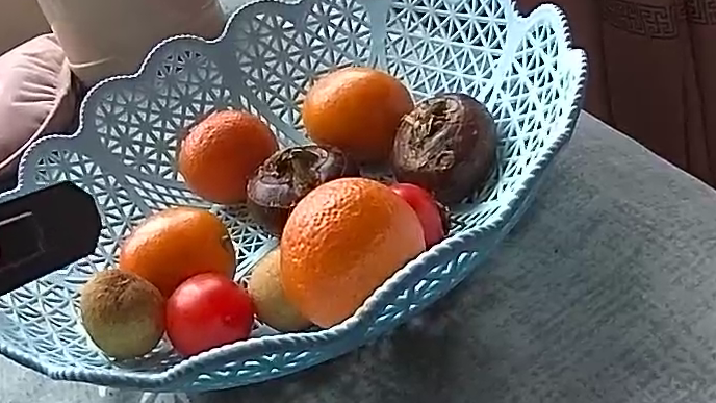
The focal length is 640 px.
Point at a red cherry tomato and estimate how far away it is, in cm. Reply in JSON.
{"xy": [211, 312], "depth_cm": 18.2}
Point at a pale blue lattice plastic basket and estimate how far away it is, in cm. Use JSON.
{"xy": [449, 40], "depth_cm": 24.5}
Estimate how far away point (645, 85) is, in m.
0.84
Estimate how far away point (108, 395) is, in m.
0.21
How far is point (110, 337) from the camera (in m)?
0.18
